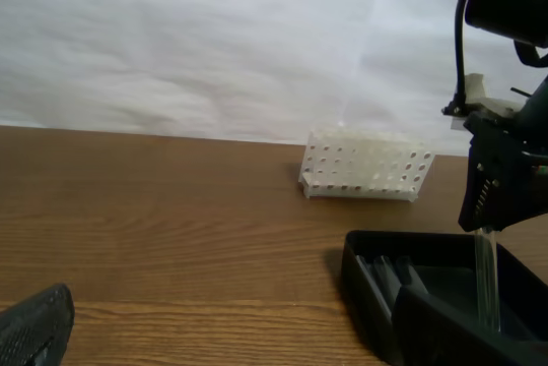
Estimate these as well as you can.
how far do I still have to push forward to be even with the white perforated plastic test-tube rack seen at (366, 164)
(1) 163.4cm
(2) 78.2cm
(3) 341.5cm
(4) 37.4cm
4
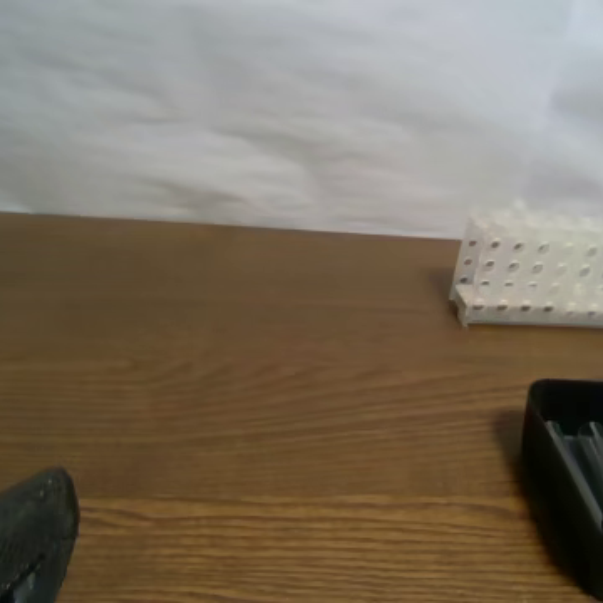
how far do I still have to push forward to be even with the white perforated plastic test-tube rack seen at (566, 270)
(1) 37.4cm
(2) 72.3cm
1
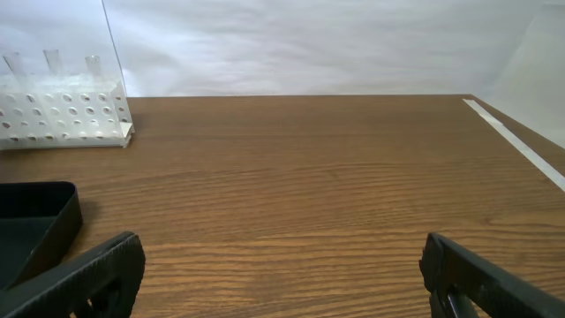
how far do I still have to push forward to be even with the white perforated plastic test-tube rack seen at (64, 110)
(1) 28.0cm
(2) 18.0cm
1
